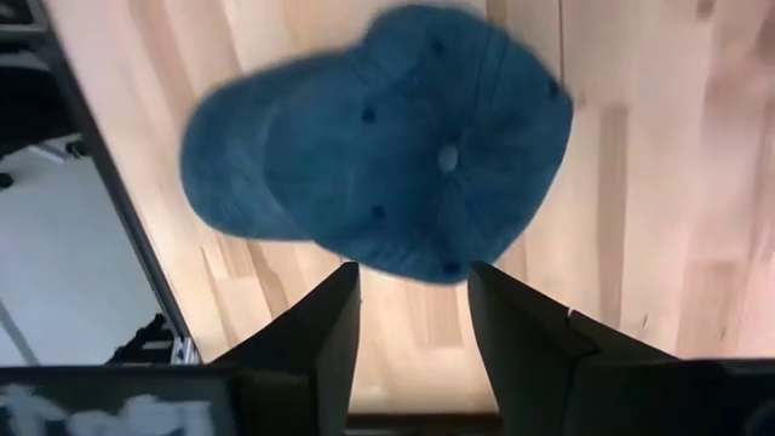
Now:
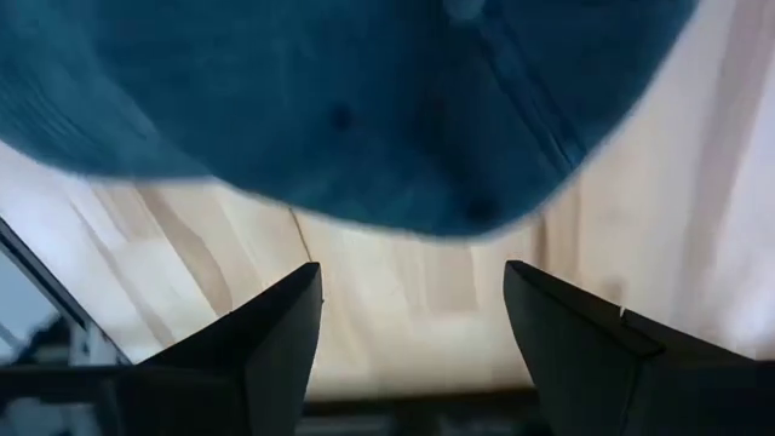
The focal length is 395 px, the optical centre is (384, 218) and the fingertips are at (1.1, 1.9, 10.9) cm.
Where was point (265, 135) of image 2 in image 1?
[340, 220]
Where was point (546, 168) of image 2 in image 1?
[486, 247]
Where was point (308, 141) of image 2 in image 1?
[364, 224]
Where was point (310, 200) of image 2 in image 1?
[357, 255]
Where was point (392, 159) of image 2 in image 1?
[406, 236]
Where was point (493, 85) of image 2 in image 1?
[461, 202]
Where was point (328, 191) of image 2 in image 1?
[368, 251]
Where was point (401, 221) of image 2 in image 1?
[409, 272]
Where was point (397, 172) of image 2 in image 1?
[408, 244]
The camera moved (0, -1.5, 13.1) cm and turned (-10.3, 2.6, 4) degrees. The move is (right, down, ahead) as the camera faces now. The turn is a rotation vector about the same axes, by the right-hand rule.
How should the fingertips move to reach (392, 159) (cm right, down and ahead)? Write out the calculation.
In image 1: (406, 236)
Lens distortion: small
With the camera's turn undone = (406, 236) rotated by (10.3, -2.6, -4) degrees = (387, 164)
Parallax in x = 387 - 392 = -5 px, too small to triangulate
Estimated depth ≈ 17.2 cm
Right of the camera = (x - centre x) · depth / focal length = (392 - 384) · 17.2 / 395 = 0.3 cm
Down from the camera = (y - centre y) · depth / focal length = (159 - 218) · 17.2 / 395 = -2.6 cm
From the fingertips = (right, down, depth) - fingertips = (0.3, -2.6, 17.2) - (1.1, 1.9, 10.9) = (-0.8, -4.5, 6.3) cm
If I closed now, would that point be between the fingertips? no
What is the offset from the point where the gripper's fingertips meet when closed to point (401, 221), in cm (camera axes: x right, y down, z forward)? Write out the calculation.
In image 1: (409, 272)
Lens distortion: small, but the parallax is too slight for a reliable depth
Estimated depth ≈ 18.8 cm
Right of the camera = (x - centre x) · depth / focal length = (401 - 384) · 18.8 / 395 = 0.8 cm
Down from the camera = (y - centre y) · depth / focal length = (221 - 218) · 18.8 / 395 = 0.1 cm
From the fingertips = (right, down, depth) - fingertips = (0.8, 0.1, 18.8) - (1.1, 1.9, 10.9) = (-0.3, -1.8, 7.9) cm
If I closed now, would that point be between the fingertips? no
